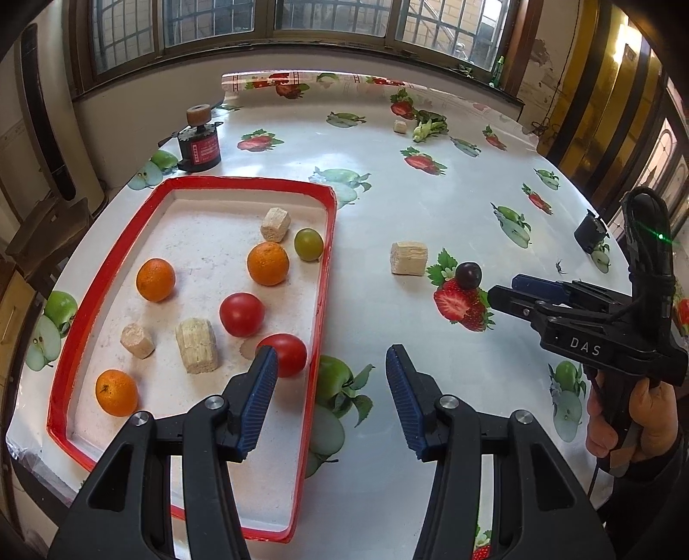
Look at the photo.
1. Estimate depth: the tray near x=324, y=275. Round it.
From the viewpoint of this photo, the tray near x=324, y=275 is 20 centimeters away.
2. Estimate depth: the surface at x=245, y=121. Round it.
From the viewpoint of this photo, the surface at x=245, y=121 is 43 centimeters away.
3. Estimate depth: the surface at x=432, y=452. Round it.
From the viewpoint of this photo, the surface at x=432, y=452 is 6 centimeters away.
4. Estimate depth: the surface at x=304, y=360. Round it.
From the viewpoint of this photo, the surface at x=304, y=360 is 17 centimeters away.
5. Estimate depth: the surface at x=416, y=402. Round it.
From the viewpoint of this photo, the surface at x=416, y=402 is 8 centimeters away.
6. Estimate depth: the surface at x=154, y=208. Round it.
From the viewpoint of this photo, the surface at x=154, y=208 is 24 centimeters away.
